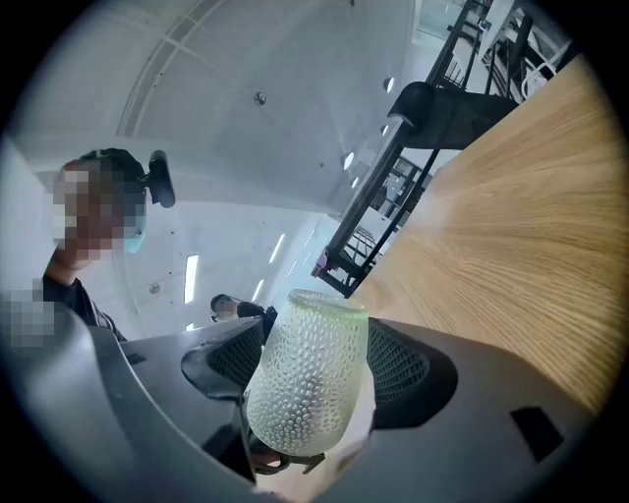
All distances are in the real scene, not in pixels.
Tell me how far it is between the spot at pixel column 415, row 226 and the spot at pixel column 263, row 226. 4.40 m.
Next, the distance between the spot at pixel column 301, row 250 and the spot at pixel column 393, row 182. 4.78 m.
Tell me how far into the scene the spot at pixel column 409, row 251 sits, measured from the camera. 0.40 m.
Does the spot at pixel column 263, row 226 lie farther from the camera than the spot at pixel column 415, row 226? Yes.
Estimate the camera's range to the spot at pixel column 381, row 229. 5.50 m.
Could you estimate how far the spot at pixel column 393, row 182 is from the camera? 5.50 m.
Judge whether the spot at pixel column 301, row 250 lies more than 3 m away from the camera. Yes.
